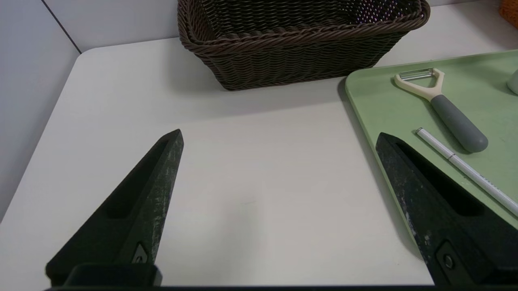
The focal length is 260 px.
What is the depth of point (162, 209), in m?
0.095
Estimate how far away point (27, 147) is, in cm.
34.6
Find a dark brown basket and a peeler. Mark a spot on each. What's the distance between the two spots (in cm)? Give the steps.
Dark brown basket: at (268, 43), depth: about 28.3 cm
Peeler: at (470, 136), depth: about 28.8 cm
Gap in the image plane: about 24.7 cm
Depth gap = 28.8 - 28.3 = 0.5 cm
Distance = sqrt(gap in the image plane^2 + depth gap^2) = sqrt(24.7^2 + 0.5^2) = 24.7 cm
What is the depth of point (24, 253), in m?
0.264
